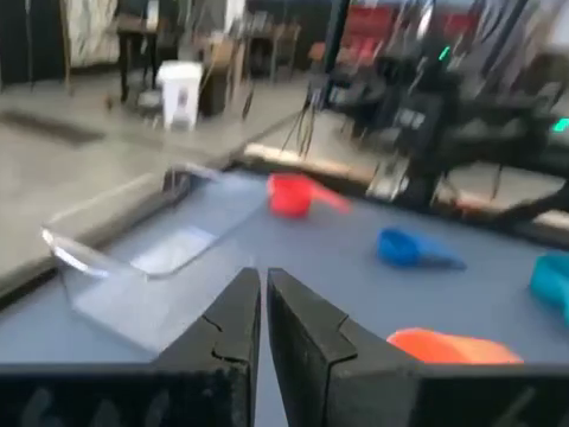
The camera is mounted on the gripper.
<question>Lateral offset direction of the basket @ (142, 256) relative to the TCP: left or right?</question>
<answer>left</answer>
